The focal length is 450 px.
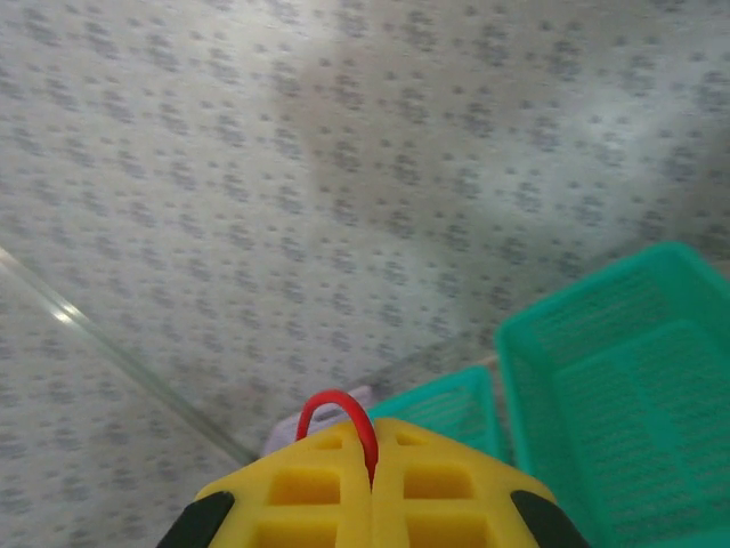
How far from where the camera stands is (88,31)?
0.595 m

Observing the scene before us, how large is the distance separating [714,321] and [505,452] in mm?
279

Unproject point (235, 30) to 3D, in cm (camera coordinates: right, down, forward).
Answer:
(-16.7, -31.1, 56.3)

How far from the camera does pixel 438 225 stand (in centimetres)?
66.2

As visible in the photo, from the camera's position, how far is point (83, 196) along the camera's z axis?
0.743 metres

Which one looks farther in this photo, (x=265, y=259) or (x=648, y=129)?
(x=265, y=259)

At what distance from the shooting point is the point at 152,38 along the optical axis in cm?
58.6

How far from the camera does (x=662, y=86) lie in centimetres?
51.7

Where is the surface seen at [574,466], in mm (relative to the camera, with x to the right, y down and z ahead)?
(243, 224, 516)

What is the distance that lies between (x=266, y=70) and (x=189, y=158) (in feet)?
0.611

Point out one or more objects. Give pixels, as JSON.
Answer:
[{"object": "red wire", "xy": [364, 429]}]

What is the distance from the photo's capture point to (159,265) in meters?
0.797

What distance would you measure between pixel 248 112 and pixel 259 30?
106mm

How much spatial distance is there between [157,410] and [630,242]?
94.7cm

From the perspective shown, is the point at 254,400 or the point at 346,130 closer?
the point at 346,130

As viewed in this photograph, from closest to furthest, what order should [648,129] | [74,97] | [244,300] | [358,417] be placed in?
[358,417]
[648,129]
[74,97]
[244,300]

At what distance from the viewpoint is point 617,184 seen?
0.587 metres

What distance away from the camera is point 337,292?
2.500ft
